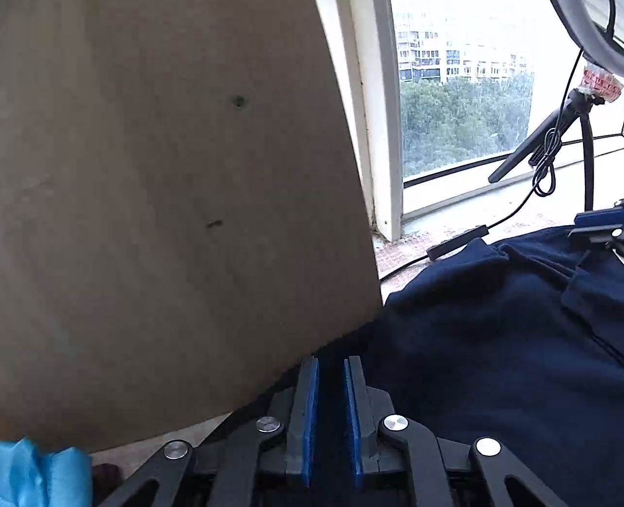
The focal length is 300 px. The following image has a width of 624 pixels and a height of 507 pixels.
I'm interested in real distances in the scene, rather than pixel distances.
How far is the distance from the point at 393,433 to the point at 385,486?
15 millimetres

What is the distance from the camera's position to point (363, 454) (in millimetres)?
61

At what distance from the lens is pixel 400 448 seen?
0.194 feet

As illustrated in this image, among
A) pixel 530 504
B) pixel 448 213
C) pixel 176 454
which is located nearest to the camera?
pixel 530 504

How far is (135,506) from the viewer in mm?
39

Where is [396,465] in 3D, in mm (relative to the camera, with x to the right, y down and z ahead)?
(19, 49, 55)

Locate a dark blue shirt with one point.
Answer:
(530, 346)

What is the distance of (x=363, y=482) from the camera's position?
0.06m

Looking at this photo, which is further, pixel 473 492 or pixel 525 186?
pixel 525 186

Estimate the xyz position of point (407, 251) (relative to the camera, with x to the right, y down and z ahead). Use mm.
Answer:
(122, -4, 370)

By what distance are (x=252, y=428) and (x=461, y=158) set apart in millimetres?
489

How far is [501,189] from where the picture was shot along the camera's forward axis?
0.43m

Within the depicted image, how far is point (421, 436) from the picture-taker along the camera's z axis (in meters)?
0.06

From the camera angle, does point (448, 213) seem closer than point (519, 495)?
No

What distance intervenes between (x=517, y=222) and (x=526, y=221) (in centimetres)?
1.8

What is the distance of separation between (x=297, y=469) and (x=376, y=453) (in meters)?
0.02

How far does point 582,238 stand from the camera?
20.8 cm

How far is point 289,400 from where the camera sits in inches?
3.39
